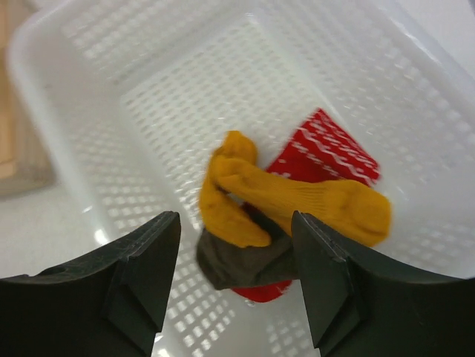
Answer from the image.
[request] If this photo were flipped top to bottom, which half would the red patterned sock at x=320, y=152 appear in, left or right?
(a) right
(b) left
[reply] (a) right
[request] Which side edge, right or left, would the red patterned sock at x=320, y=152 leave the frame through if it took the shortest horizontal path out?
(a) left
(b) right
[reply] (b) right
